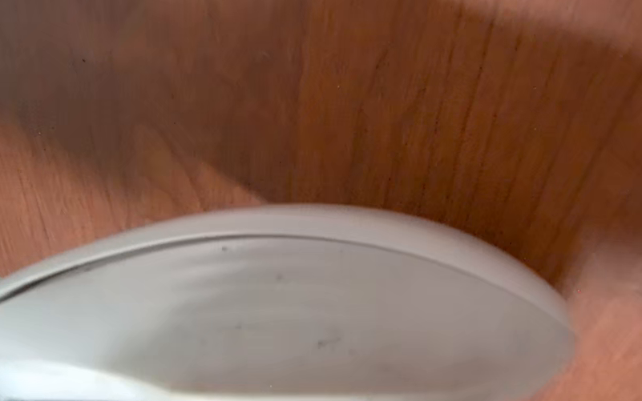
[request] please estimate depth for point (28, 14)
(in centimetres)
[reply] 17.7 cm
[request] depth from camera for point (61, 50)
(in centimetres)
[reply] 17.7 cm
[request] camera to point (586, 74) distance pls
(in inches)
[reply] 3.7 in
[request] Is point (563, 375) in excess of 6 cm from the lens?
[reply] Yes
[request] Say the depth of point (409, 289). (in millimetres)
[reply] 85 mm
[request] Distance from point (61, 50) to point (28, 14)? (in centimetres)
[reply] 1.4 cm
